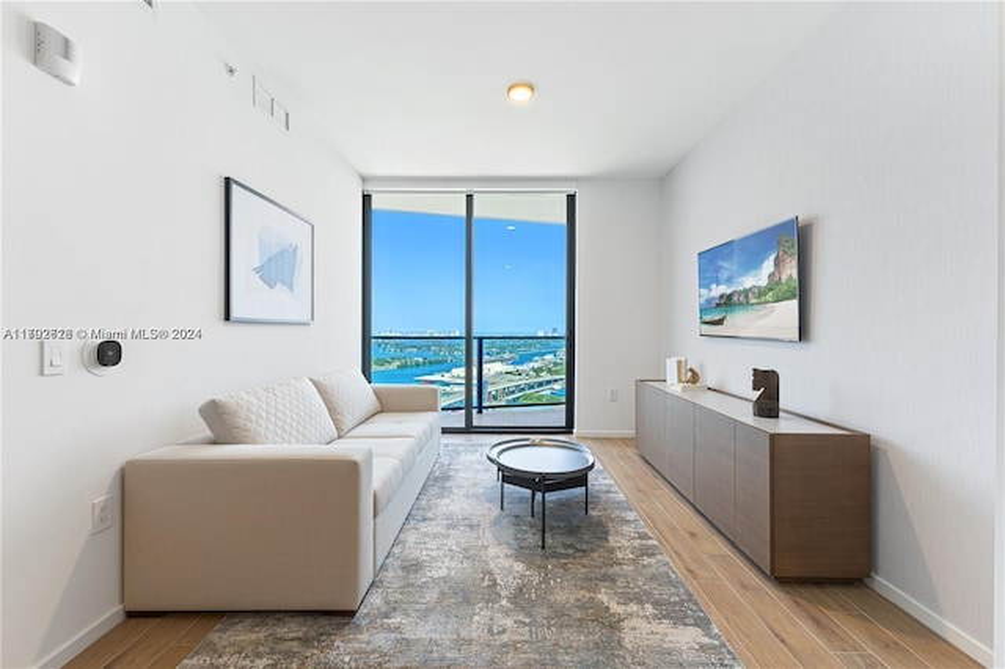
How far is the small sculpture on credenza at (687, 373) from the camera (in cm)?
363.3
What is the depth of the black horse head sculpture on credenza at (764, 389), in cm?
238.1
